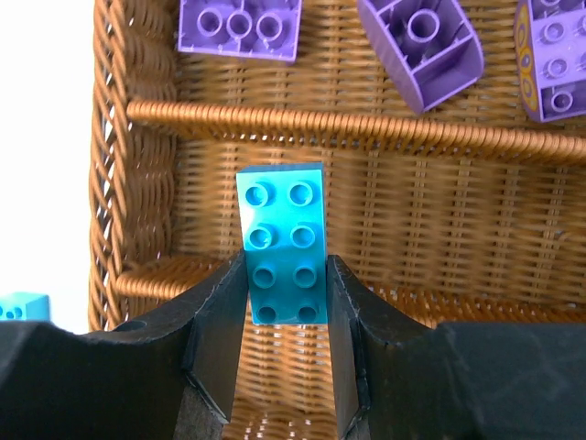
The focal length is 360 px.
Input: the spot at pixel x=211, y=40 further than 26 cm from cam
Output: No
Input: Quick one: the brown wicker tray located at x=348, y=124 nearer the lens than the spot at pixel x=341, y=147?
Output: Yes
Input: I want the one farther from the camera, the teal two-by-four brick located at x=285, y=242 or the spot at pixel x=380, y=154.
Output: Probably the spot at pixel x=380, y=154.
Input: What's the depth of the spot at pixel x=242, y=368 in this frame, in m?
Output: It's about 0.23 m away.
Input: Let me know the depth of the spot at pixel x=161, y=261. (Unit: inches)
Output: Estimated at 8 in.
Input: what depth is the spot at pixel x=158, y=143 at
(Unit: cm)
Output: It's 20 cm away.
